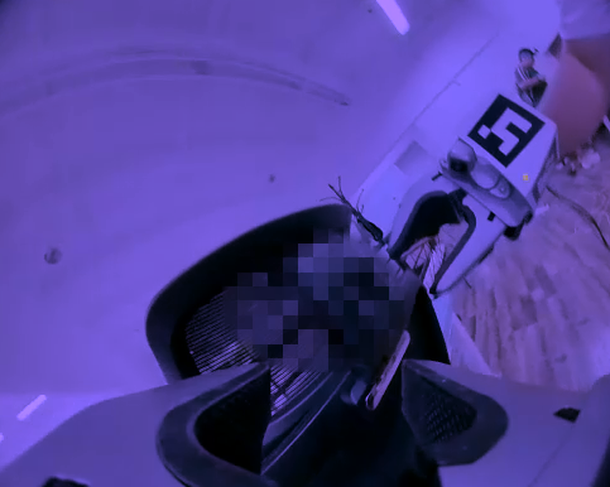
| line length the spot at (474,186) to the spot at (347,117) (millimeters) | 5442 |
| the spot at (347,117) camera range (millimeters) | 4472 |
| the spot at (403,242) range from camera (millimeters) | 206 |
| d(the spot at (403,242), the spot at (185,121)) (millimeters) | 3564 |
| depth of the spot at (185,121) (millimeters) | 2529 |
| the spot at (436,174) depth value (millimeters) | 188 |
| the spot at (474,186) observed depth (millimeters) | 147 |
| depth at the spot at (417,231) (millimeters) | 210 |
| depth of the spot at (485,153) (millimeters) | 131 |
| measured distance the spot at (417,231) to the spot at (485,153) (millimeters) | 116 |
